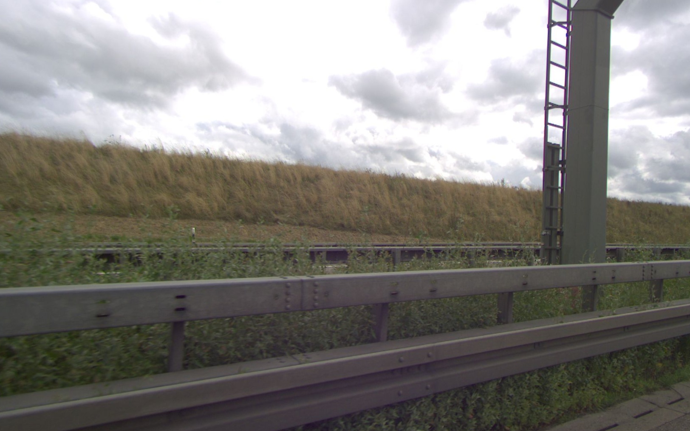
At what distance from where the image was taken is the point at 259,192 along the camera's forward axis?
25894 mm

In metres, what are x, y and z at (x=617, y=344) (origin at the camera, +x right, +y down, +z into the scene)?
(2.48, 1.13, 3.79)

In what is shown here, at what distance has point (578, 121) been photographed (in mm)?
5504

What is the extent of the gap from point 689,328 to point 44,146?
88.5 ft

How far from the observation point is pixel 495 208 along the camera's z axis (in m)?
37.6

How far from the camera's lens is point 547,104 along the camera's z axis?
5.97 metres

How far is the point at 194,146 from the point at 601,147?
1038 inches

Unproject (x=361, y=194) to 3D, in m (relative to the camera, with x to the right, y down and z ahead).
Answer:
(1.19, -1.46, 30.23)

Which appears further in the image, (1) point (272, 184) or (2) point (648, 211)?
(2) point (648, 211)

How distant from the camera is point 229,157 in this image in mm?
28356

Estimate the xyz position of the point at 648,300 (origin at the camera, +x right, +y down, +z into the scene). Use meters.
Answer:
(3.21, 0.86, 4.43)

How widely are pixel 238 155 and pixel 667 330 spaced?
88.9 feet

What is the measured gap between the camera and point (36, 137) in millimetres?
22423

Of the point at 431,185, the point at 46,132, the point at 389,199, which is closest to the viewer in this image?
the point at 46,132

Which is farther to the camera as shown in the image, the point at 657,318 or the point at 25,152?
the point at 25,152

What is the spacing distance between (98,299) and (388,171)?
3541 centimetres

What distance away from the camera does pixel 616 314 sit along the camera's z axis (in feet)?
12.4

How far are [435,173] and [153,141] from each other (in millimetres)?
24352

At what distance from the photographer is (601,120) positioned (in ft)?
18.2

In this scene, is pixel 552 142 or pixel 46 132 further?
pixel 46 132

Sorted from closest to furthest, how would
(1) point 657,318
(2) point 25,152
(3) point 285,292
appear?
1. (3) point 285,292
2. (1) point 657,318
3. (2) point 25,152

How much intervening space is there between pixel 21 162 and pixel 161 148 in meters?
6.95

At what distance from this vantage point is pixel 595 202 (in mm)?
5494
